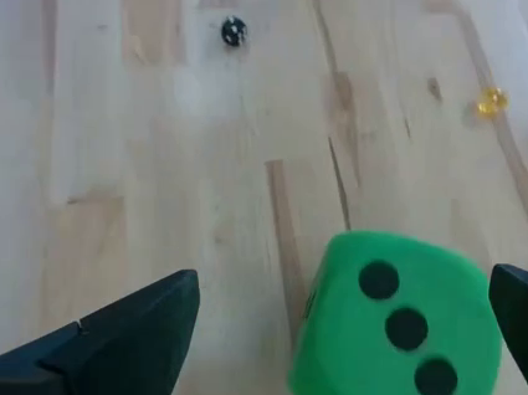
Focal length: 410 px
[request] Report the horizontal and vertical correction that brings the gripper in line with the die at x=396, y=335.
[reply] The offset is 0.8 inches right and 1.6 inches down.
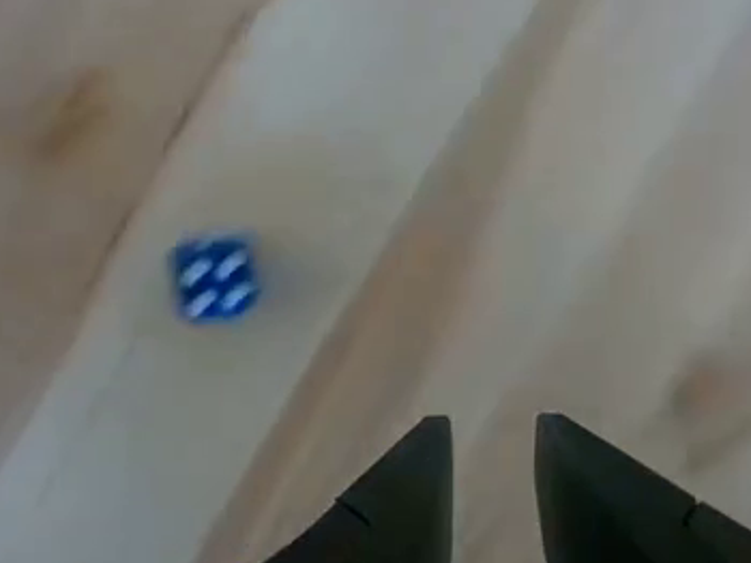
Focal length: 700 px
[request] Report the horizontal and vertical correction that brings the gripper in line with the small blue die at x=215, y=280.
[reply] The offset is 2.1 inches left and 0.6 inches up.
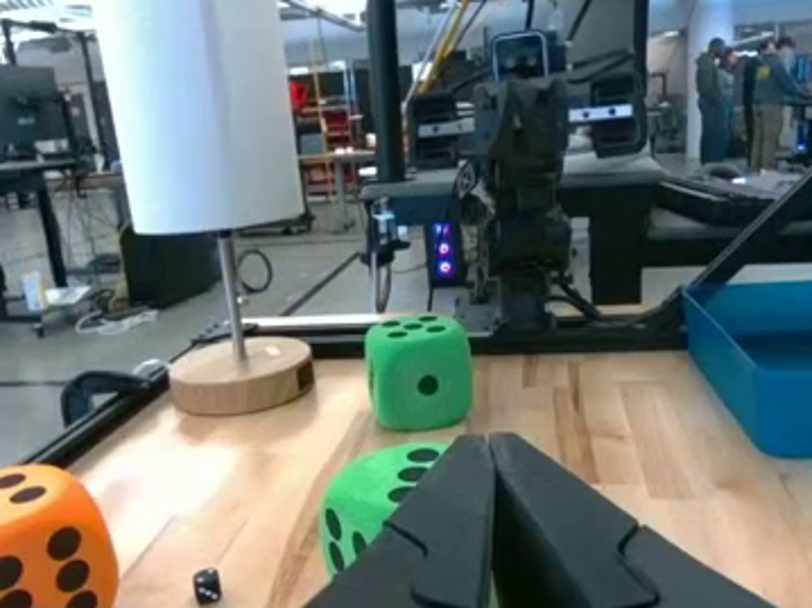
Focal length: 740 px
[request] Report the horizontal and vertical correction that brings the gripper in line with the orange-red die at x=5, y=552.
[reply] The offset is 8.2 inches left and 6.3 inches down.
